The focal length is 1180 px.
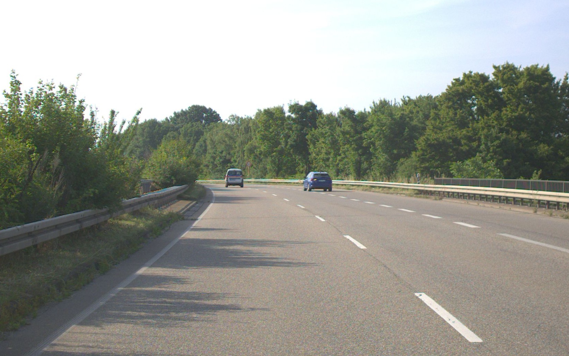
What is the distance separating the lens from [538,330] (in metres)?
11.3

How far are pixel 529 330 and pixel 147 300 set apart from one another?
4.65 m

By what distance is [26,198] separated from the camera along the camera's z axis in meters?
15.9

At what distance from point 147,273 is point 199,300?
361 centimetres

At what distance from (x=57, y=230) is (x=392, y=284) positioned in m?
4.87

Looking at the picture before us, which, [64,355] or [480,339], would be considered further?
[480,339]

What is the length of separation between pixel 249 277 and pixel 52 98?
18.8 feet

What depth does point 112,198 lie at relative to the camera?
21297 millimetres

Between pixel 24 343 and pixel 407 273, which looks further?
pixel 407 273

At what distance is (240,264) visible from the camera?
742 inches

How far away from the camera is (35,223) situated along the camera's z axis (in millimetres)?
16360

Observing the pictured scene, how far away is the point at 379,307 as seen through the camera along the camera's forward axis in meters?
12.9

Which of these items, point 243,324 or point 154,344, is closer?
point 154,344

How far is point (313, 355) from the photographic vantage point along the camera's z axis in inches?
381

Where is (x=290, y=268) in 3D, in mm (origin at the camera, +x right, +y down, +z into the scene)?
(93, 1363, 17994)

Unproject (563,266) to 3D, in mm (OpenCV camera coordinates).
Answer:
(4387, 1376, 18572)

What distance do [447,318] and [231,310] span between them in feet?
7.61

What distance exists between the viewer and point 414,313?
1251 cm

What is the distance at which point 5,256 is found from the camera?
524 inches

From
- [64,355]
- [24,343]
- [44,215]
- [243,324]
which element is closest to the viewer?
[64,355]

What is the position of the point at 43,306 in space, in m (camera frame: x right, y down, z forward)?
(-2.52, 1.33, 12.37)

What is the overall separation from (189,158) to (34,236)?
39.4m

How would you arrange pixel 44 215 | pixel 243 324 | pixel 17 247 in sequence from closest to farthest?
pixel 243 324
pixel 17 247
pixel 44 215
